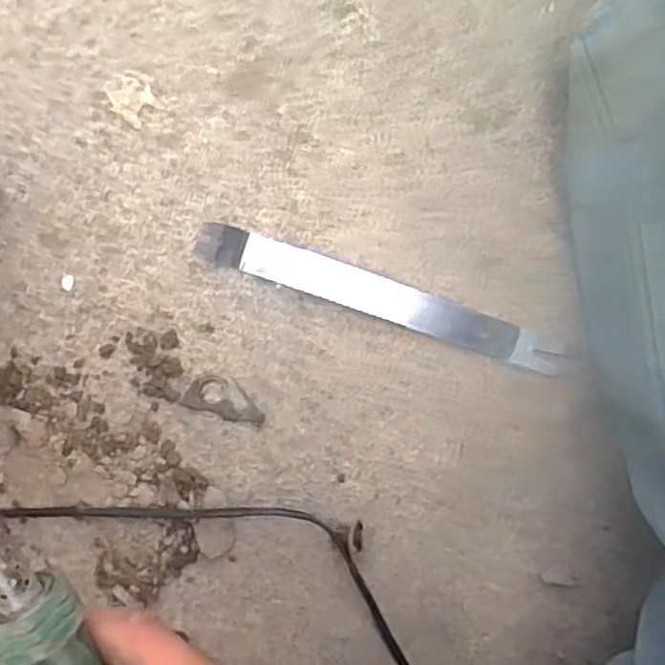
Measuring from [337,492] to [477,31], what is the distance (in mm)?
297

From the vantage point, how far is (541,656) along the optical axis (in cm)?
42.7

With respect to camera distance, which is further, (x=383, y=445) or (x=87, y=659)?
(x=383, y=445)

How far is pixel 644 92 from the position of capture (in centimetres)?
35.1

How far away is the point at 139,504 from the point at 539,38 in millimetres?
374

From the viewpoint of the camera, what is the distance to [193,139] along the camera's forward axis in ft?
1.248

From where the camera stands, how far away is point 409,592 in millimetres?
407

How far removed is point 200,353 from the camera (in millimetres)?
386

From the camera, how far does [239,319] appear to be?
0.389m

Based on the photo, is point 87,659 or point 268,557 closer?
point 87,659

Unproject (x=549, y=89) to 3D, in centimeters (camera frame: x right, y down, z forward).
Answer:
(13.6, -15.2, 40.3)

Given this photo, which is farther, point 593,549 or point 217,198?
point 593,549

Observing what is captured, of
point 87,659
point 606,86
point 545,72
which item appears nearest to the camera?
point 87,659

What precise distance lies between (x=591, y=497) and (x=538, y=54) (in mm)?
287

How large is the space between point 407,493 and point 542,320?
140 millimetres

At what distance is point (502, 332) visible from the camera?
403 mm

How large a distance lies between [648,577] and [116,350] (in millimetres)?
369

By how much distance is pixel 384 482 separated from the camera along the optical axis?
40.4 cm

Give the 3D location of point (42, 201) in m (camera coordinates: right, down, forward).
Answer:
(-0.168, -0.076, 0.374)

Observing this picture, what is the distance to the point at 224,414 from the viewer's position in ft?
1.273

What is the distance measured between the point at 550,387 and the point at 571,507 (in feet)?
0.279

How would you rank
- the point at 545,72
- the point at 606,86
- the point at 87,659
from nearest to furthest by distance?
the point at 87,659
the point at 606,86
the point at 545,72

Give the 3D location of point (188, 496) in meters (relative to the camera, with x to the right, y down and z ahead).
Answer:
(-0.085, 0.097, 0.383)
